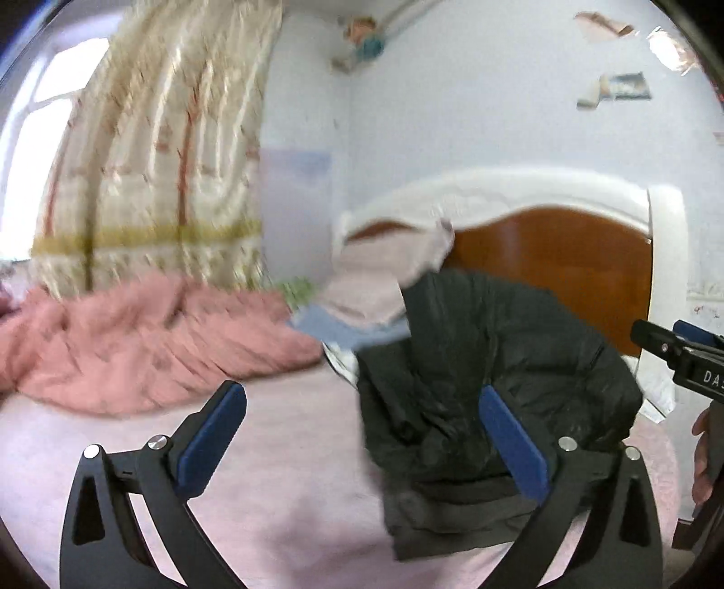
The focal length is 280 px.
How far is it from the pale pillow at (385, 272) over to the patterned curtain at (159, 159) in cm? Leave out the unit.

102.5

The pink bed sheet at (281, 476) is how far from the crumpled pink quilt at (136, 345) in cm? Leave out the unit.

44.2

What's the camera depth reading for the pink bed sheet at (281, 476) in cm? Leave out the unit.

30.6

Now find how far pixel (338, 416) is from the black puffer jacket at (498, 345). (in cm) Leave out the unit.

32.9

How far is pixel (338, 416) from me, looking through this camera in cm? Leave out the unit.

46.2

